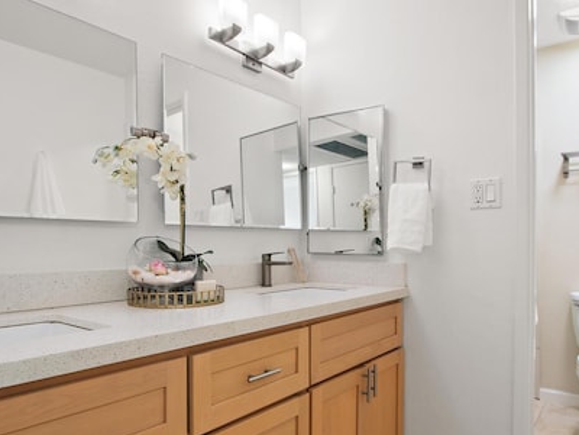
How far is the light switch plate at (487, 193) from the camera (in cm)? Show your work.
Edge pixels: (486, 178), (486, 209)
True size ≈ 12.0 cm
Size in pixels = 209 − 178 = 31 px
Focal length ≈ 440 px
Depth = focal length × true size / size in pixels = 440 × 12.0 / 31 = 170.3 cm
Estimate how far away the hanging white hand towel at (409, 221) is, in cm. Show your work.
Edge pixels: (409, 182), (409, 250)
True size ≈ 28.0 cm
Size in pixels = 250 − 182 = 68 px
Depth = focal length × true size / size in pixels = 440 × 28.0 / 68 = 181.2 cm
